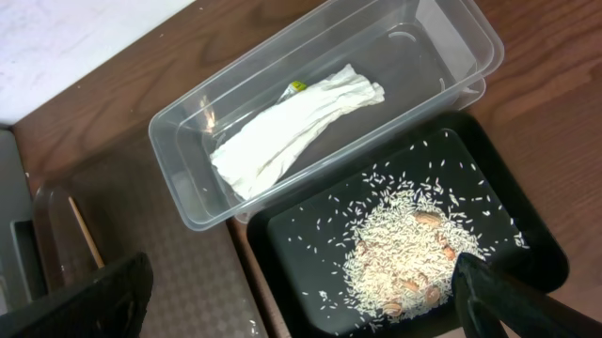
**Question:** Operator check: the black tray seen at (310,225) left or right of TCP? Answer in JSON.
**Answer:** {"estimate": "right"}

**Question:** Determine whether the napkin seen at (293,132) is within 100 mm of the end-effector fingertips. Answer in JSON.
**Answer:** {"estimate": false}

**Question:** What's the distance to the black tray from the camera position? [millimetres] Answer in JSON.
**Answer:** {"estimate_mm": 365}

